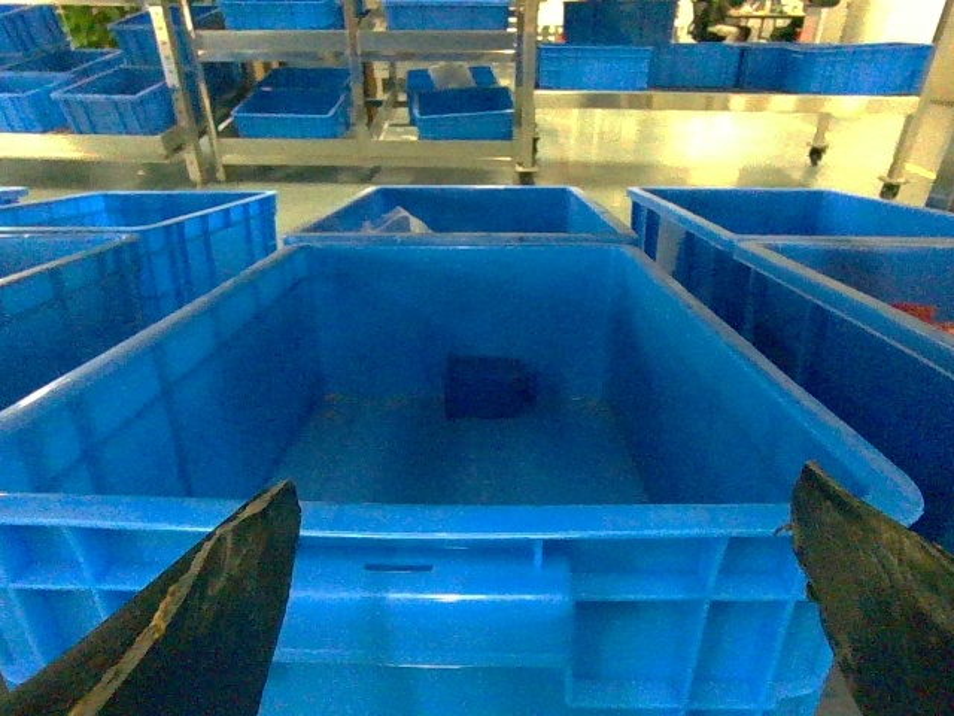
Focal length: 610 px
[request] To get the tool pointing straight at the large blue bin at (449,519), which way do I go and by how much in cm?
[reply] left 2.0 cm; down 5.4 cm
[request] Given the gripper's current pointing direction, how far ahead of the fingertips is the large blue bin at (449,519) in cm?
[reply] 5.2 cm
